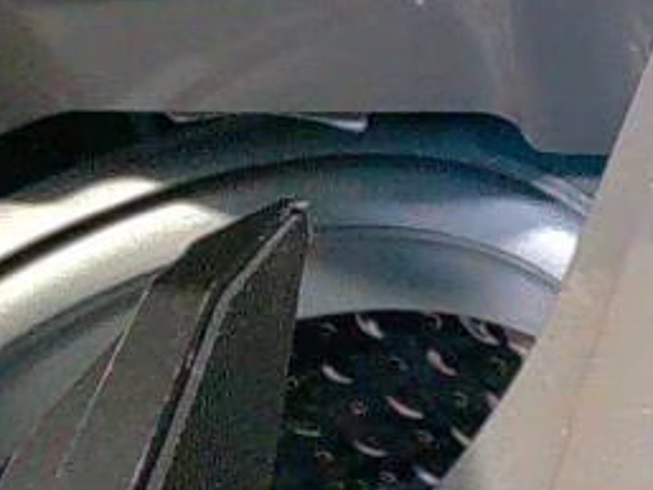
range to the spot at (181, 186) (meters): 0.505
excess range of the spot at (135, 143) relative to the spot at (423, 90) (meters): 0.159
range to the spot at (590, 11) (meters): 0.275
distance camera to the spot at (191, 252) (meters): 0.101
